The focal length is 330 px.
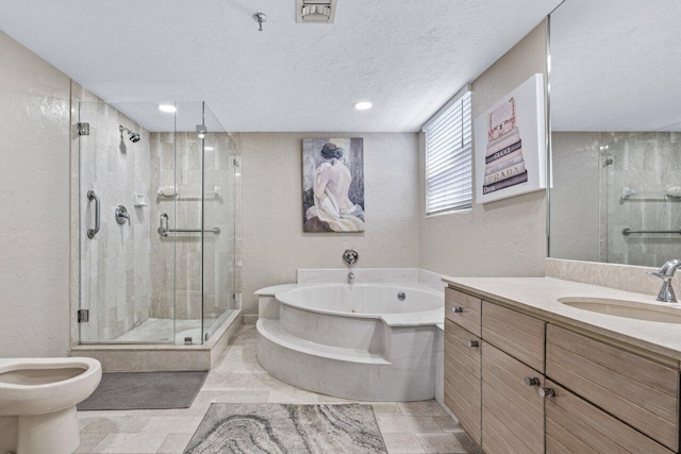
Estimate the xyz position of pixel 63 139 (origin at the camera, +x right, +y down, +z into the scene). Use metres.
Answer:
(-2.02, -0.64, 2.40)

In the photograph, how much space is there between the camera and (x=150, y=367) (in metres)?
2.53

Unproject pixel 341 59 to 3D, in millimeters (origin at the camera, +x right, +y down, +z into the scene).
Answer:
(3, -1096, 2150)

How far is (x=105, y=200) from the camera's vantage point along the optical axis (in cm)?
280

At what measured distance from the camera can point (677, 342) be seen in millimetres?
672

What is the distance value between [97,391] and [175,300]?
81cm

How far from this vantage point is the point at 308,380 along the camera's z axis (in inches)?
88.9

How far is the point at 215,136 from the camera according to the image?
3.08 m

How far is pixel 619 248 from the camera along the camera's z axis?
1348 mm

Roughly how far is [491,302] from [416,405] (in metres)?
1.13

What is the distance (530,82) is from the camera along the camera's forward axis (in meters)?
1.79

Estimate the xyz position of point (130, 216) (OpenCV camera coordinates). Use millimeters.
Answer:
(-1868, -95, 2932)

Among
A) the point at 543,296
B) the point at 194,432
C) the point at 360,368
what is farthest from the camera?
the point at 360,368

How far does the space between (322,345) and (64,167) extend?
2.30 m

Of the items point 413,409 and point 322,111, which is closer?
point 413,409

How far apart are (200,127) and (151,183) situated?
2.16ft

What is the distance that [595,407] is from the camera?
2.72ft

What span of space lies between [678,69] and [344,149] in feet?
9.31

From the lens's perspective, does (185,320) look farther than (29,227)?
Yes

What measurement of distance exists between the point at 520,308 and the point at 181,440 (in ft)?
5.84

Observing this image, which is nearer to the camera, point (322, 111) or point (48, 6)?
point (48, 6)

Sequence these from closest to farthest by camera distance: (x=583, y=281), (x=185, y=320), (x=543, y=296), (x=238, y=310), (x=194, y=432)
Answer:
(x=543, y=296) < (x=583, y=281) < (x=194, y=432) < (x=185, y=320) < (x=238, y=310)

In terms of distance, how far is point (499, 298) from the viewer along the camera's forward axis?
48.4 inches
